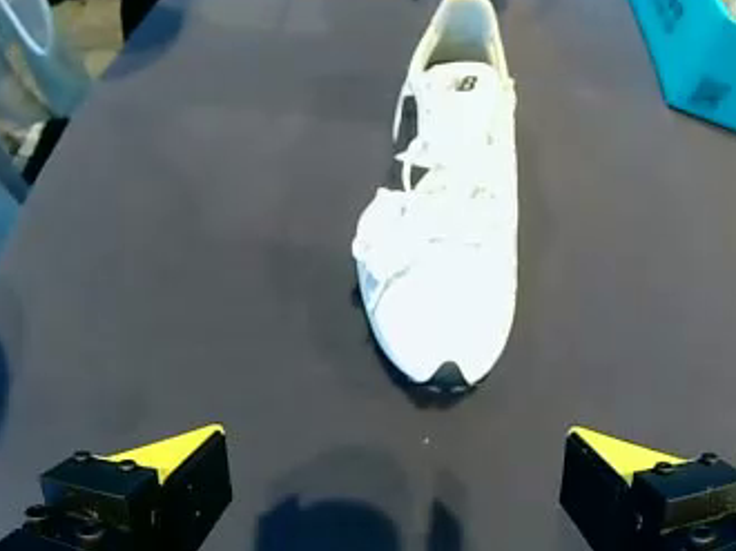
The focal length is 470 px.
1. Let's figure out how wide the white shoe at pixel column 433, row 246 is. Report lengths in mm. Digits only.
90
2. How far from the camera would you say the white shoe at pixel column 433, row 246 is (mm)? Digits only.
273
